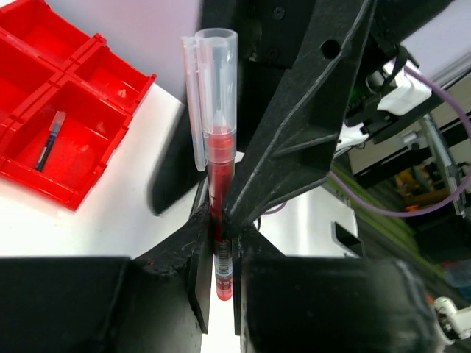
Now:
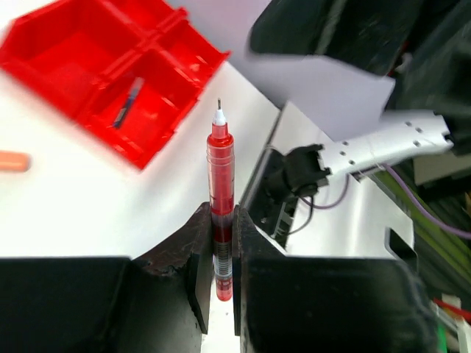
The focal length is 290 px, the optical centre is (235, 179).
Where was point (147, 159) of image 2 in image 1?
[80, 198]
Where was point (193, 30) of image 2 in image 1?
[114, 56]
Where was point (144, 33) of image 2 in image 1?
[58, 65]
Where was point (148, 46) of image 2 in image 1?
[64, 79]
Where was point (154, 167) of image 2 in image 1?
[89, 204]
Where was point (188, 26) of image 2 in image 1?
[108, 52]
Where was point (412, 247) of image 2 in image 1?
[356, 235]
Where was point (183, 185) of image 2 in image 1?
[124, 218]
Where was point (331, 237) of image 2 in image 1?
[282, 241]
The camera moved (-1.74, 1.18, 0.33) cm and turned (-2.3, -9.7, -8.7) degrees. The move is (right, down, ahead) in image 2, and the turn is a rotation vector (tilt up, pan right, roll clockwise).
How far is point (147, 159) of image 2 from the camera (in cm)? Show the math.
Same point in image 1: (80, 198)
Lens distortion: small
Without the rotation = (80, 198) rotated by (2.3, 9.7, 8.7) degrees = (138, 167)
Disparity in x = 138 - 147 = -9 px, too small to triangulate
Depth ≈ 44.3 cm
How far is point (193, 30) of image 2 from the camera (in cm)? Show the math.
Same point in image 1: (114, 56)
Lens distortion: small
Without the rotation = (114, 56) rotated by (2.3, 9.7, 8.7) degrees = (186, 36)
Disparity in x = 186 - 193 = -7 px, too small to triangulate
Depth ≈ 61.7 cm
